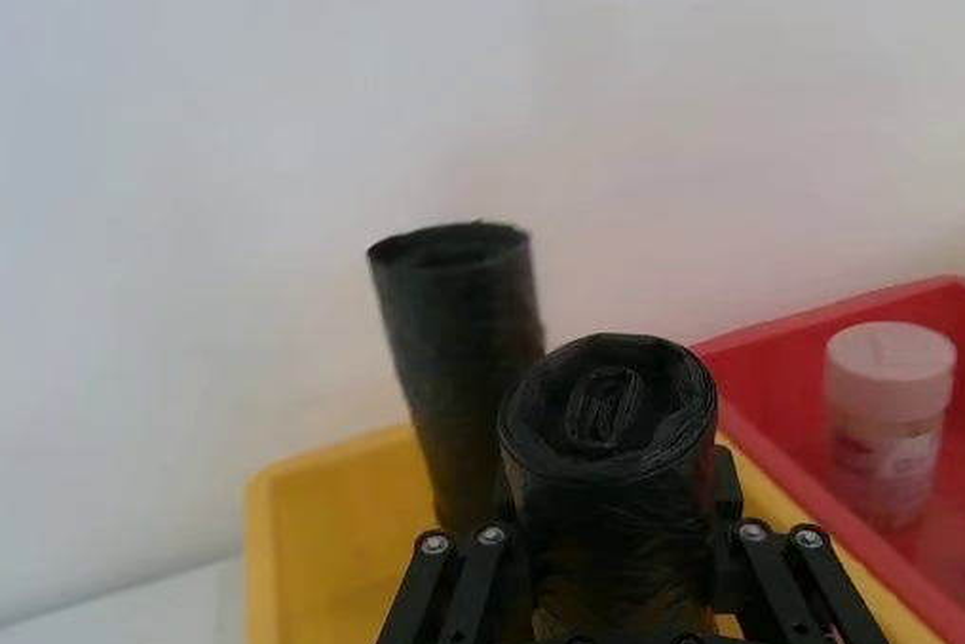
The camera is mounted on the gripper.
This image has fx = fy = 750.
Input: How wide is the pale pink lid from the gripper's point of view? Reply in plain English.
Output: About 4.7 cm, judging by the image.
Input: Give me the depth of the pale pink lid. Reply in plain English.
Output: The depth is 29.9 cm.
